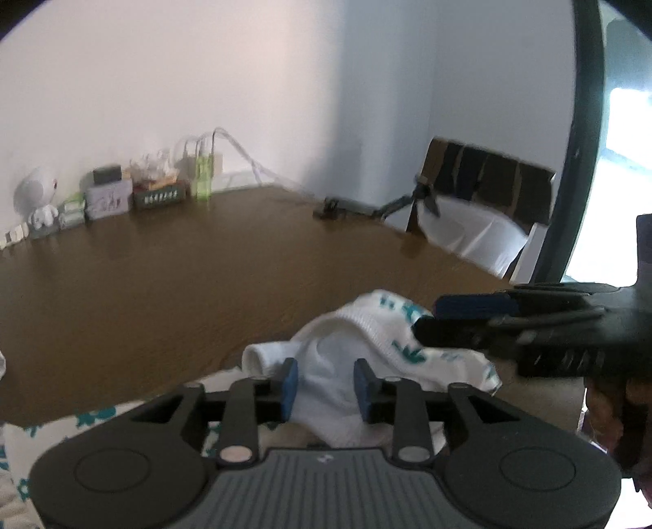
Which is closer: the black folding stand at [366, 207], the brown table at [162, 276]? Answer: The brown table.
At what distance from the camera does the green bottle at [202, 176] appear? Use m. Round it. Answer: 0.55 m.
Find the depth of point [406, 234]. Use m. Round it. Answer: 0.47 m.
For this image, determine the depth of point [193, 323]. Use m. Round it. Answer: 0.23 m.
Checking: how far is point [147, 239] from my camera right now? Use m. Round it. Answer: 0.37 m.
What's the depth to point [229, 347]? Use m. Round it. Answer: 0.22 m.
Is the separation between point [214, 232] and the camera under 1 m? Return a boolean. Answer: True
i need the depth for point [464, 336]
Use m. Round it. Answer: 0.13 m.
